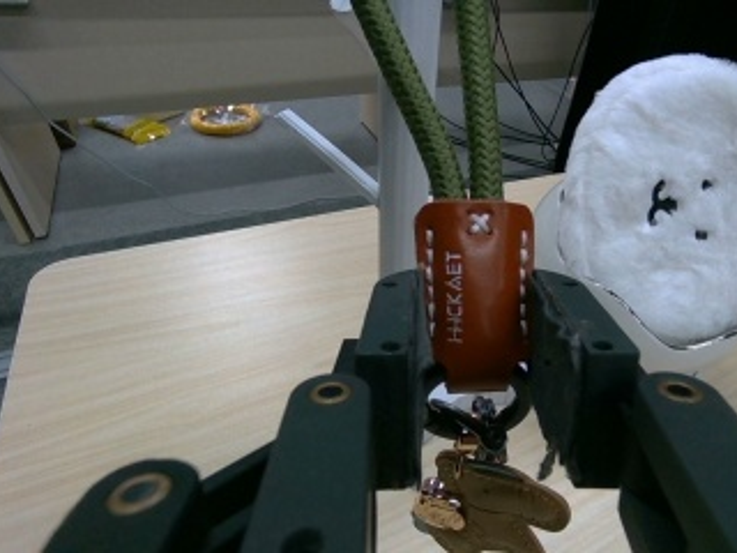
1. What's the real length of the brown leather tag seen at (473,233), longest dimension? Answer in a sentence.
Judging from the image, the brown leather tag seen at (473,233) is about 3.4 cm long.
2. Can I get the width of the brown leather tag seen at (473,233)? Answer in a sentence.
The breadth of the brown leather tag seen at (473,233) is about 1.8 cm.
